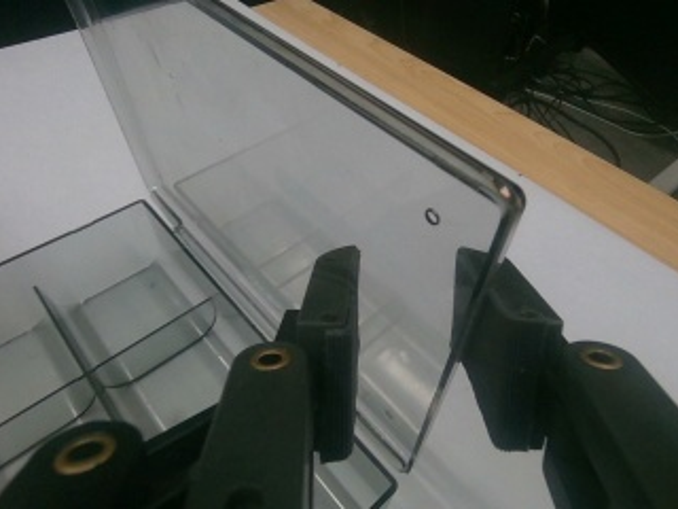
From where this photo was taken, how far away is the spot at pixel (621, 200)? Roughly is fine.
About 342 mm.
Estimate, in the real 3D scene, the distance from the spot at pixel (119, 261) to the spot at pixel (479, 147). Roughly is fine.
Close to 282 mm.
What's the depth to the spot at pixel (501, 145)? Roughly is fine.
Around 381 mm.
